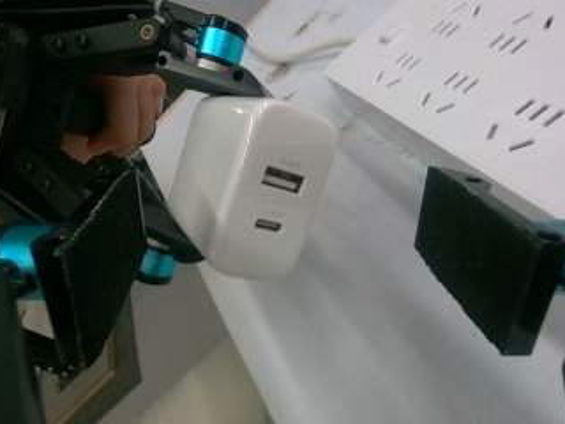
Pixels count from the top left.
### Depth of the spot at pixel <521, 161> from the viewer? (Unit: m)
0.144 meters.

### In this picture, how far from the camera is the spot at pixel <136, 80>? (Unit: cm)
18.8 centimeters.

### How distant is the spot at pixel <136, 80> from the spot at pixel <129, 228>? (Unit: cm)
12.2 centimeters.

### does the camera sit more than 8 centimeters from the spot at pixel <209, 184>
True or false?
True.

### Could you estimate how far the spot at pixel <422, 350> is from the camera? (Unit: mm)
155 millimeters.

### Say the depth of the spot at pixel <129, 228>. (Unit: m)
0.096 meters.

